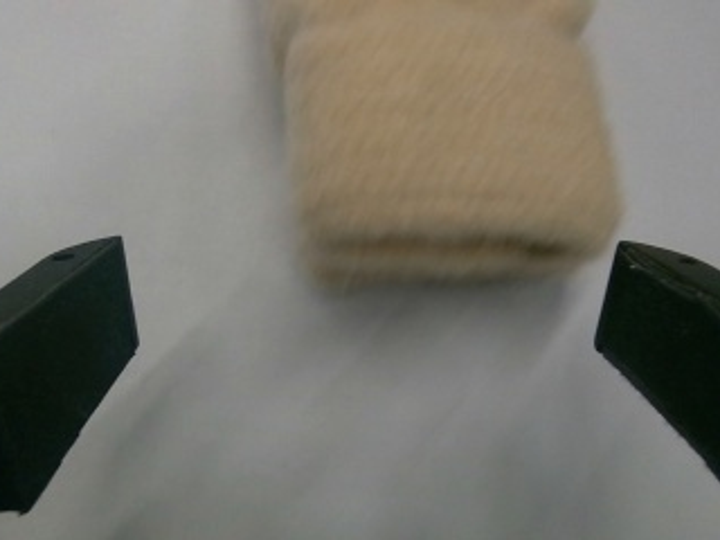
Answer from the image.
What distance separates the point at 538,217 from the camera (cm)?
10.1
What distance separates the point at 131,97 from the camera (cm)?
14.4
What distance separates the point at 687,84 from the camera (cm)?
17.2
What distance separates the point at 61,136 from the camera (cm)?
13.7
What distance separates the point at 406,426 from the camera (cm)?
11.8
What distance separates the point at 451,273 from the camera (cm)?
11.0
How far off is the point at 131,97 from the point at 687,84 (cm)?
18.4
